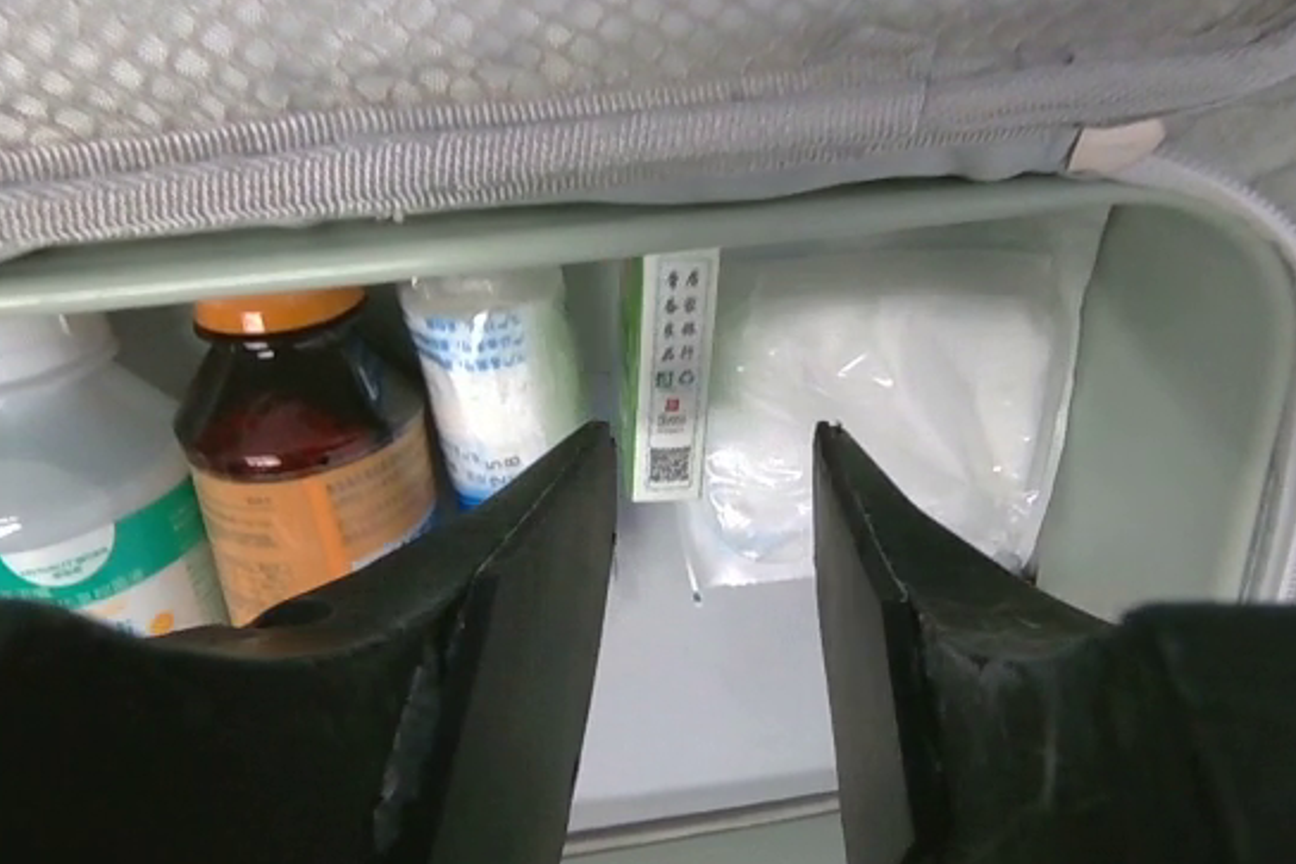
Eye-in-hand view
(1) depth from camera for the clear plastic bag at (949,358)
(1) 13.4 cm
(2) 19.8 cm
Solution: (2)
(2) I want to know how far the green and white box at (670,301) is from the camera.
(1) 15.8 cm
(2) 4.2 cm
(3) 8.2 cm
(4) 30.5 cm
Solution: (1)
